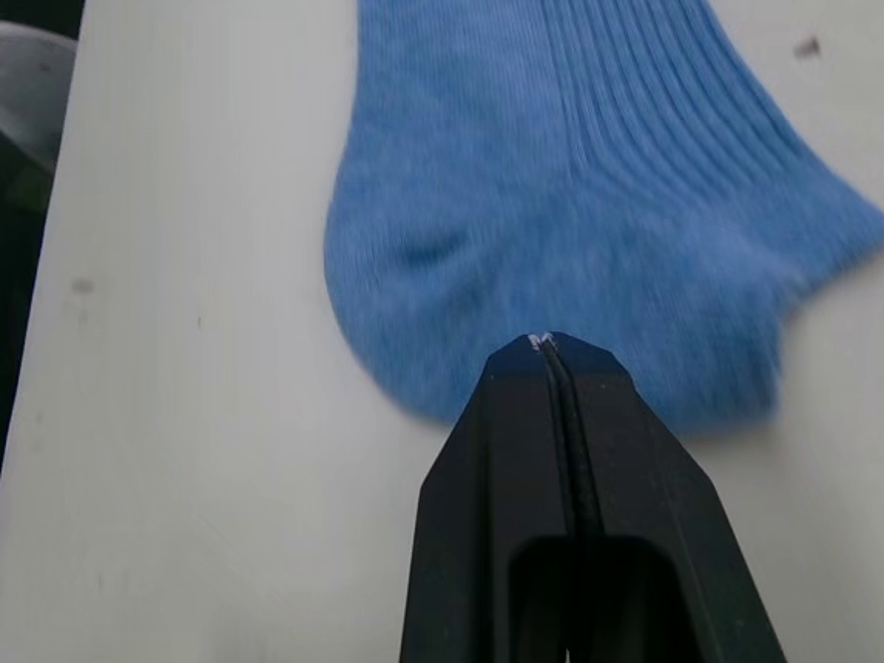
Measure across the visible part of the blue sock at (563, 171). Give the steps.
Real span ≈ 9.4 cm
Opposite edges: (342, 160), (848, 187)
Apparent span = √((848 - 342)² + (187 - 160)²) = 507 px
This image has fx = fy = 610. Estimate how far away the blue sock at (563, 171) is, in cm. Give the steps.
Distance from the camera = focal length × real span / apparent span = 610 × 9.4 / 507 = 11.3 cm
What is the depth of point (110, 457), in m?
0.103
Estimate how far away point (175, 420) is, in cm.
10.4
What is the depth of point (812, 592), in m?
0.086
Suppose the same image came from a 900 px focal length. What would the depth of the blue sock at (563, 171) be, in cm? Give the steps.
Distance from the camera = focal length × real span / apparent span = 900 × 9.4 / 507 = 16.7 cm
